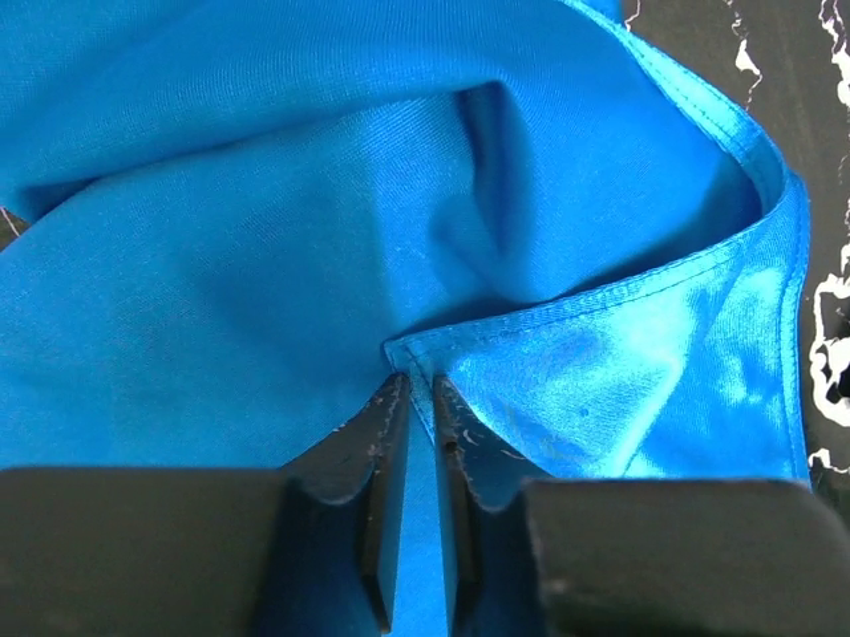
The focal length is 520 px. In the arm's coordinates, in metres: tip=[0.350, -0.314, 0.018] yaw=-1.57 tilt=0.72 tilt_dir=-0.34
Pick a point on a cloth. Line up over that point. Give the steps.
Cloth: pixel (290, 202)
Going straight down, the gripper lands at: (420, 390)
Offset right in the image ~ -0.035 m
Offset up in the image ~ 0.052 m
Image right, in the arm's axes = (cos(yaw), sin(yaw)) = (cos(-1.57), sin(-1.57)) = (0.001, -1.000)
Image up, in the arm's axes = (-sin(yaw), cos(yaw)) = (1.000, 0.001)
Move = offset right * image right + offset up * image up = -0.035 * (0.001, -1.000) + 0.052 * (1.000, 0.001) = (0.052, 0.035) m
Target = tip + move = (0.350, -0.314) + (0.052, 0.035) = (0.402, -0.279) m
Distance to move = sqrt(0.052**2 + 0.035**2) = 0.063 m
Lined up before the move (within 0.02 m)? 0.063 >= 0.02, so no
